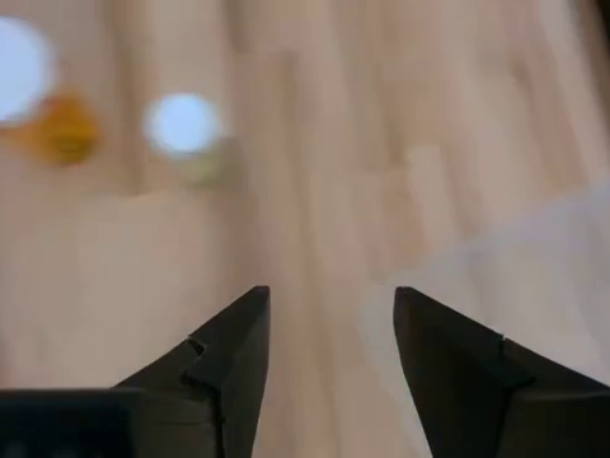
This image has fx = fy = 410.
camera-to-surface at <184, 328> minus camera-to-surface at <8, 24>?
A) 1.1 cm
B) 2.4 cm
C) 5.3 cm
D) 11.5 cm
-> C
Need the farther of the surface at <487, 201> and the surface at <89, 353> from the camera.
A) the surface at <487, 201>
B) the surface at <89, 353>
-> A
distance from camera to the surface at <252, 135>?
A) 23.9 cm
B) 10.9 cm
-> A
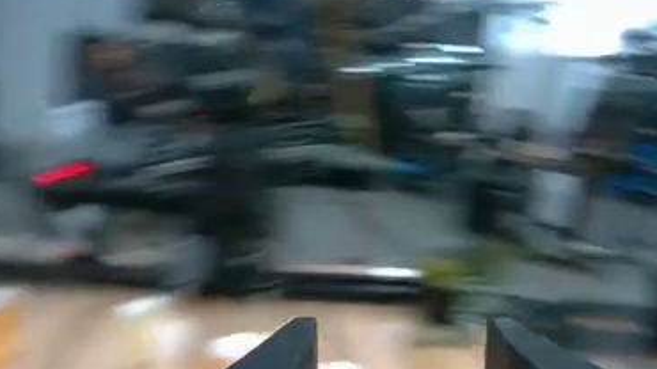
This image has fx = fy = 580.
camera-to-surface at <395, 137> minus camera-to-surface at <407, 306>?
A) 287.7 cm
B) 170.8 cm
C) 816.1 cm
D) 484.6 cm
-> A
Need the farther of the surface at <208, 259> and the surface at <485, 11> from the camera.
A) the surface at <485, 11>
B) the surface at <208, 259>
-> A
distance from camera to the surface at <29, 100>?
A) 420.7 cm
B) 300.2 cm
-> B
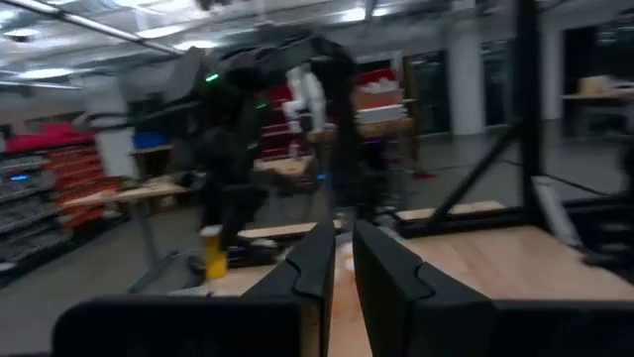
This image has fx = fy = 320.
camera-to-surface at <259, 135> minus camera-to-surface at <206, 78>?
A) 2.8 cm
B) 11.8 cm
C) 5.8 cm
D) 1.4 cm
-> C
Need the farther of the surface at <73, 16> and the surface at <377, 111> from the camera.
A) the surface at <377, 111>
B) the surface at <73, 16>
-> B
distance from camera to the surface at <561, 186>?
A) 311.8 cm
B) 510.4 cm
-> A
